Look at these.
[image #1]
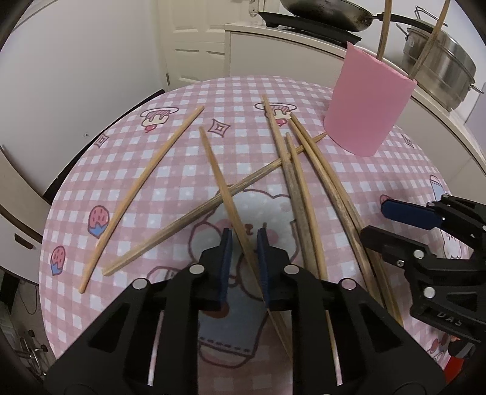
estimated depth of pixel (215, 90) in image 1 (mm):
246
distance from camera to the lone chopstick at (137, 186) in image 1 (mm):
144
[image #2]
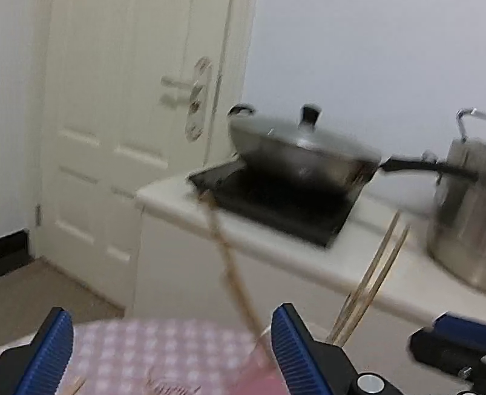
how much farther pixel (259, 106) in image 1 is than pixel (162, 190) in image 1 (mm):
76
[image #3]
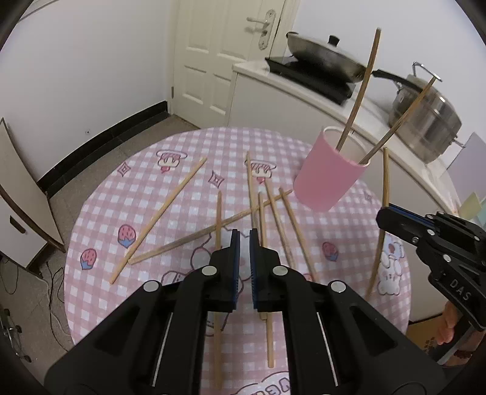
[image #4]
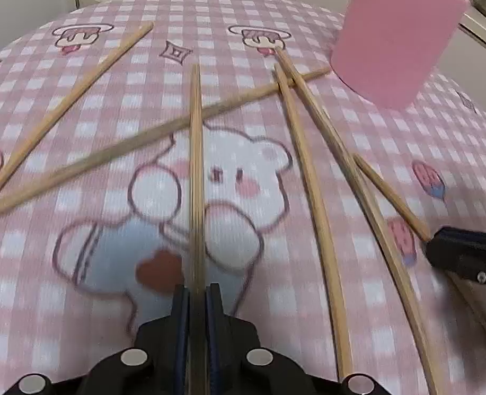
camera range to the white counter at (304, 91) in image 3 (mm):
449
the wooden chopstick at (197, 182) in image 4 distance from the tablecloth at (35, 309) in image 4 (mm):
96
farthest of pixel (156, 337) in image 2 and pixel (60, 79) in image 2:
pixel (60, 79) in image 2
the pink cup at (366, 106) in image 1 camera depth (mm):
141
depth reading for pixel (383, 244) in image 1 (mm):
97
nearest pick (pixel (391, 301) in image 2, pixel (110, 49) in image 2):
pixel (391, 301) in image 2
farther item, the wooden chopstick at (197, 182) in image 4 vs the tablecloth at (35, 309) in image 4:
wooden chopstick
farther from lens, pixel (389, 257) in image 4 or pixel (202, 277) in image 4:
pixel (389, 257) in image 4
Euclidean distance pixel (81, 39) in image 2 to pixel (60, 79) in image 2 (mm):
200
